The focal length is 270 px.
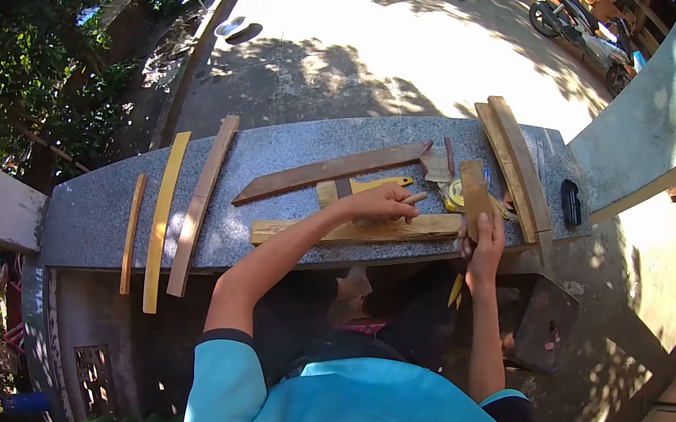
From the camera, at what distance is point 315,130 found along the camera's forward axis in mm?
559

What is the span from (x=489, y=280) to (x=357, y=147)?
35.5 centimetres

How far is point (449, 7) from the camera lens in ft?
7.586

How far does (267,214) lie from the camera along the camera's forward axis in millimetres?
497

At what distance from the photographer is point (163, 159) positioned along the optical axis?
22.22 inches

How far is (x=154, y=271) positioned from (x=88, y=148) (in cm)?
283.2

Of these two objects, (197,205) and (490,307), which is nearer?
(490,307)

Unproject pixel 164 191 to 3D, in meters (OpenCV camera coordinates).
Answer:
(-0.401, -0.051, 0.528)

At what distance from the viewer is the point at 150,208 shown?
52.0 cm

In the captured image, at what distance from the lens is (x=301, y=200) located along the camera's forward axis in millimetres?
503

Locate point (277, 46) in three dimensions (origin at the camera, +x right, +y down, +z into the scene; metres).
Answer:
(-0.507, -1.438, 1.970)

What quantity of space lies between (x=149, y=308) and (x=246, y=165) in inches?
14.83

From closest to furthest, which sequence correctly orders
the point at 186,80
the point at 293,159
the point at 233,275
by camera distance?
1. the point at 233,275
2. the point at 293,159
3. the point at 186,80

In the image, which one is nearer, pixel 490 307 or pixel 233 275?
pixel 233 275

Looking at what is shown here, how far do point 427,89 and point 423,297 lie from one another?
1659mm

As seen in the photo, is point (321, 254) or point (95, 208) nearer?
point (321, 254)

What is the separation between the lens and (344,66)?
6.021 feet

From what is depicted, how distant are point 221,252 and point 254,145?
0.237m

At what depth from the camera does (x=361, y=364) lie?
1.222ft

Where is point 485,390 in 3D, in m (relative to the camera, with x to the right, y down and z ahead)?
(0.232, 0.272, 0.300)

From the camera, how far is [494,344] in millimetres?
318

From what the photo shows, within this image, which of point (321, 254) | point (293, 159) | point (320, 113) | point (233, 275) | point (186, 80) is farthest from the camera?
point (186, 80)

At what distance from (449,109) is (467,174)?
1617 mm
